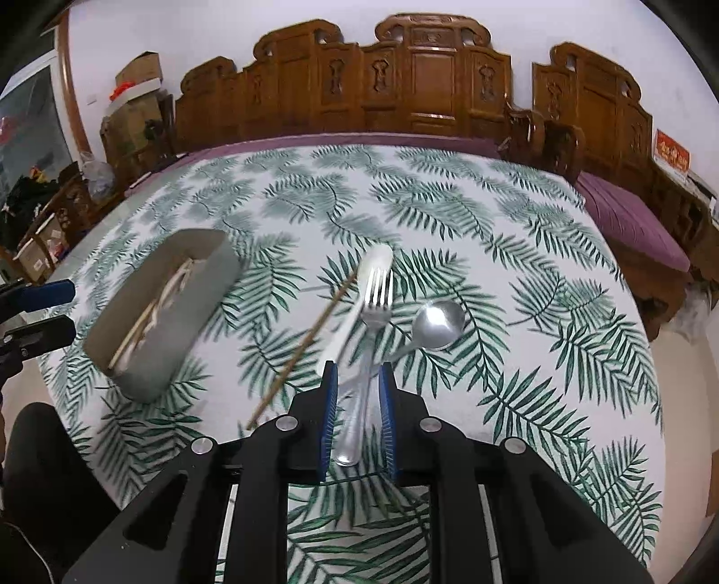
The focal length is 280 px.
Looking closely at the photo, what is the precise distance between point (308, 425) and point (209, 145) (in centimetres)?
198.9

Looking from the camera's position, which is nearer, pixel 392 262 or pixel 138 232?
pixel 392 262

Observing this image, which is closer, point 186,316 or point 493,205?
point 186,316

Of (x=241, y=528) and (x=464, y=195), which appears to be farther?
(x=464, y=195)

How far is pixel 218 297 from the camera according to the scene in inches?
11.06

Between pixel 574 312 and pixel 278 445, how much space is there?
31.2 centimetres

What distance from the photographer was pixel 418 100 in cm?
98.0

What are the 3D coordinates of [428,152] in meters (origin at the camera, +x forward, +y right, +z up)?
(0.570, 0.165, 0.357)

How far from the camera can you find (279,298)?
0.934 ft

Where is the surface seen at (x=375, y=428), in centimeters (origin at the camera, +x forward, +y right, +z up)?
(18.8, 1.3, -9.2)

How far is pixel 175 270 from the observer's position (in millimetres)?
330

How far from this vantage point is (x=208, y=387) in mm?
217

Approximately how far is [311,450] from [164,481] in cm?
4.4

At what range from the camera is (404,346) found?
0.231m

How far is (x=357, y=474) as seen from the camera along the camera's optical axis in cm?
16.5

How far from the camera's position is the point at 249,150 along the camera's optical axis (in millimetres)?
1159

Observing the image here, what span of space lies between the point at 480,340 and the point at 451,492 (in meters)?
0.200
